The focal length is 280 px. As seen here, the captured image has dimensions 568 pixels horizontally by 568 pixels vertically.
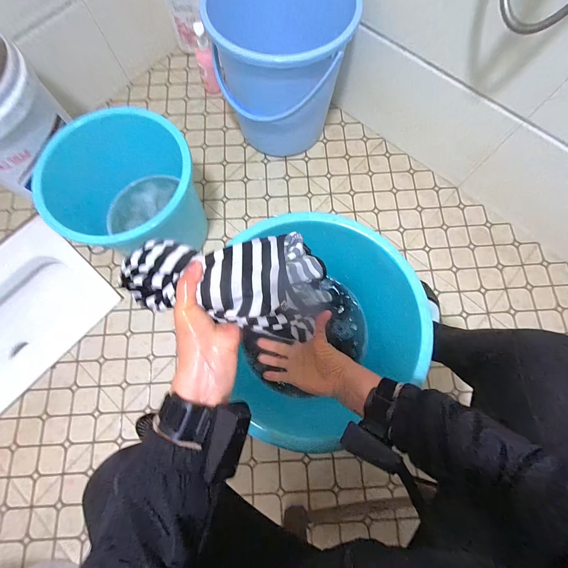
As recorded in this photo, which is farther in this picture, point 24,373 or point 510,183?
point 24,373

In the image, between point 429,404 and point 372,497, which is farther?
point 372,497

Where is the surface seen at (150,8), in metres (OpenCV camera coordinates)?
(-0.471, -0.971, 0.975)

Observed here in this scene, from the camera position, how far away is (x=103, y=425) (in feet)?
2.538

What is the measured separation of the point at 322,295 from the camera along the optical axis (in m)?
0.407

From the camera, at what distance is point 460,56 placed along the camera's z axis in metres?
0.666

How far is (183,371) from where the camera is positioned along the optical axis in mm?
290

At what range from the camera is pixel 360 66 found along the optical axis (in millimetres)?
842

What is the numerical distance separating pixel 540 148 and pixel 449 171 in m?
0.239

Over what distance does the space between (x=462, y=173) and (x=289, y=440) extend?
36.47 inches

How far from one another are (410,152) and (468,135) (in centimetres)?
19.7

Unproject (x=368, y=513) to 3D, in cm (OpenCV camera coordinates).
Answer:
(21.5, 58.1, 70.0)

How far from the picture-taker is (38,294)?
3.132 feet

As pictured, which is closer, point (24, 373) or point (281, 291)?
point (281, 291)

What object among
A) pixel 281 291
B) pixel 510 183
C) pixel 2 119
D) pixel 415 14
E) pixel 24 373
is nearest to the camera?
pixel 281 291

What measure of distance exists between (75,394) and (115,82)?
1093mm

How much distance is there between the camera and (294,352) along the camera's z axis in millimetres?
445

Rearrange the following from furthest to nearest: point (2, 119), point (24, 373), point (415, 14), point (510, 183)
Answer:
point (24, 373)
point (510, 183)
point (415, 14)
point (2, 119)

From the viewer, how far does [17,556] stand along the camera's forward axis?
0.697 m

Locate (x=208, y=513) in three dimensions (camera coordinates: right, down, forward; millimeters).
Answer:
(-72, 218, 262)

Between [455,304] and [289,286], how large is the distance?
0.708 m

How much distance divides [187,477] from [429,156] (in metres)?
1.059

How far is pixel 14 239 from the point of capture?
90.5 cm
